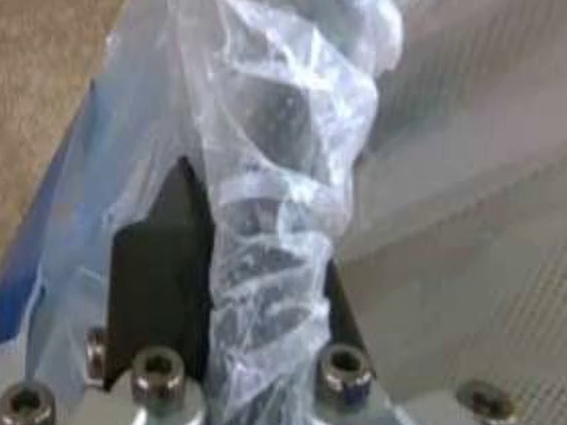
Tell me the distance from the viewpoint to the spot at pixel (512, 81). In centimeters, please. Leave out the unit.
19.7
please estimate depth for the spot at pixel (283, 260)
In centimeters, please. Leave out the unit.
11.6
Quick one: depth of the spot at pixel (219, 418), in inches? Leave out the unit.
4.3
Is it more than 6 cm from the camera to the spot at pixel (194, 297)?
yep
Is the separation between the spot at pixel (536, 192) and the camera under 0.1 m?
nope
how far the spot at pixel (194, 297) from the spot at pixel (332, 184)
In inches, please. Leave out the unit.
1.1
